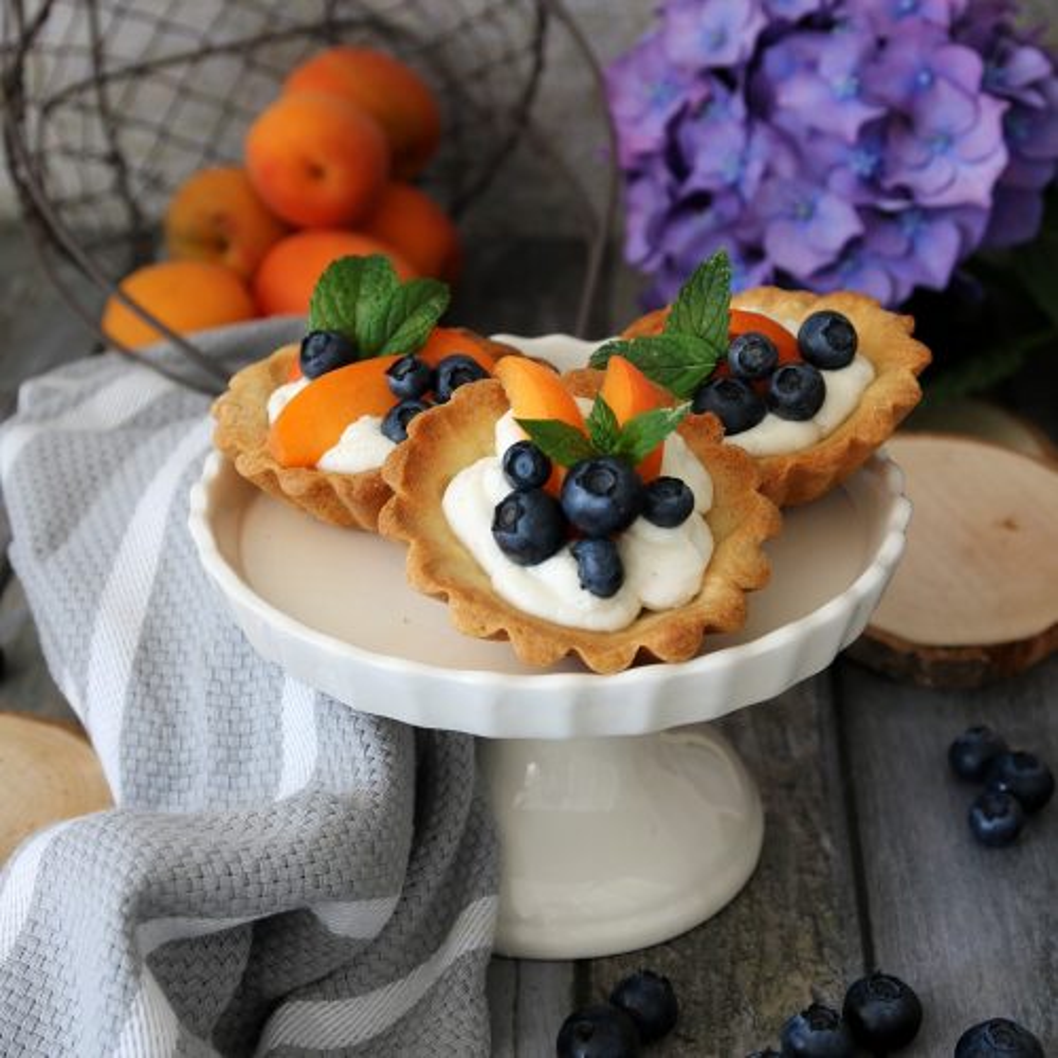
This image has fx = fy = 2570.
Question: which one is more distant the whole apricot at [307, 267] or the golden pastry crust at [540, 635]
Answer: The whole apricot.

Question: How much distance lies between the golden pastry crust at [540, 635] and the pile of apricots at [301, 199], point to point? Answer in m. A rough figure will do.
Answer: 0.38 meters.

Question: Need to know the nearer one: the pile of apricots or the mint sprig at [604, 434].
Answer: The mint sprig.

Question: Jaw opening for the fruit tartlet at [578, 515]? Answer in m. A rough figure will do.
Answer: 0.09 meters.

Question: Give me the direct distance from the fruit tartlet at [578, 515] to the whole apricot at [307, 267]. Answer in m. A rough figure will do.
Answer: 0.36 meters.

